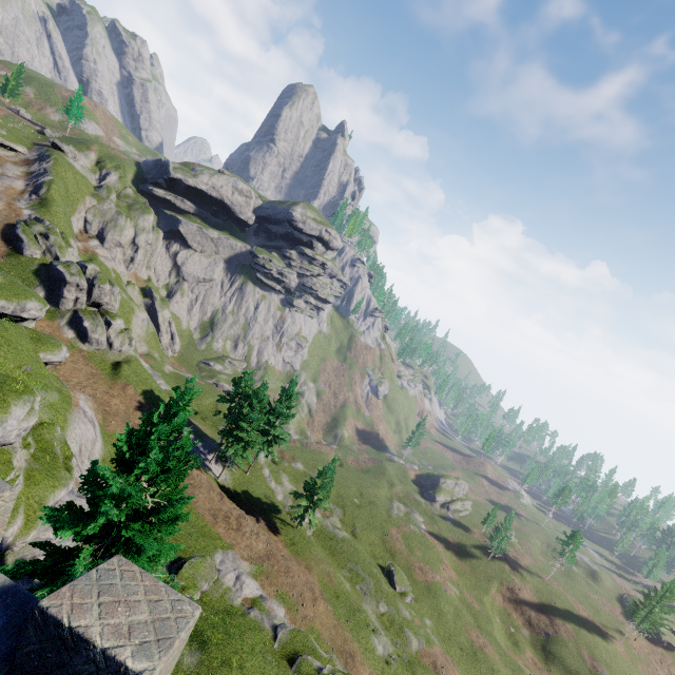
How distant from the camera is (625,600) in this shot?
234ft

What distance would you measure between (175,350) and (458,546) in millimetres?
66673

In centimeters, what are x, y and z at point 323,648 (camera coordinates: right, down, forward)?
(-121, 2633, 2861)

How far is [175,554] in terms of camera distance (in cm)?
2591

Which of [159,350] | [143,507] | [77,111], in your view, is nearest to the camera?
[143,507]

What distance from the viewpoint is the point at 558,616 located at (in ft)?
190

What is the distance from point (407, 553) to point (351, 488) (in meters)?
14.3

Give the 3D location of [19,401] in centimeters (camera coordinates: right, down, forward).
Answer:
(-1609, 323, 1708)

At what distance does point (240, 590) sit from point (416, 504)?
171 feet

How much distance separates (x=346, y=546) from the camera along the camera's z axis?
149ft

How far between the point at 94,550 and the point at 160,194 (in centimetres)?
7869

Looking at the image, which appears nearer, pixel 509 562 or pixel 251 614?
pixel 251 614

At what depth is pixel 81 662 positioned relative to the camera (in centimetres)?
321

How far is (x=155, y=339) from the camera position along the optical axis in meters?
62.9

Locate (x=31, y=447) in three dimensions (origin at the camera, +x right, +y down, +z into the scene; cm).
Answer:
(-1818, 654, 2003)

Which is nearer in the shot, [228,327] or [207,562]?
[207,562]

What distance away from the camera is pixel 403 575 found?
46.4 meters

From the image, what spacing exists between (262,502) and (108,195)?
62.5 m

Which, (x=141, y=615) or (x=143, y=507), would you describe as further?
(x=143, y=507)

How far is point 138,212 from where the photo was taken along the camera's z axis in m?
67.2

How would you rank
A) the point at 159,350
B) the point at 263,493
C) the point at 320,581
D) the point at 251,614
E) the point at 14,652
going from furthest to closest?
the point at 159,350
the point at 263,493
the point at 320,581
the point at 251,614
the point at 14,652

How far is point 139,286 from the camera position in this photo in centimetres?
6594

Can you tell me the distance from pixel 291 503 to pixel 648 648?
73.0 m
